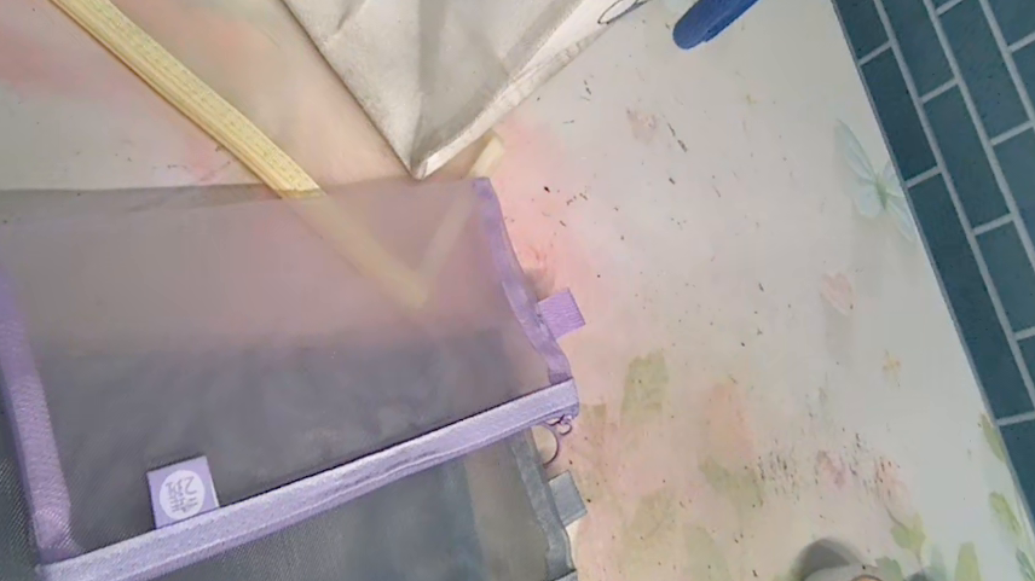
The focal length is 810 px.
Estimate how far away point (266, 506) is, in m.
0.288
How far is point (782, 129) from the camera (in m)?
0.630
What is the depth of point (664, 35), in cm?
57.4
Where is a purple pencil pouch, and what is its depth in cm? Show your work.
Pixel: (231, 384)
Opposite edges: (8, 422), (527, 284)
Size in pixels = √((527 − 8)² + (422 − 284)²) = 537 px
Physical size ≈ 22.2 cm
Distance = focal length × physical size / size in pixels = 810 × 22.2 / 537 = 33.5 cm
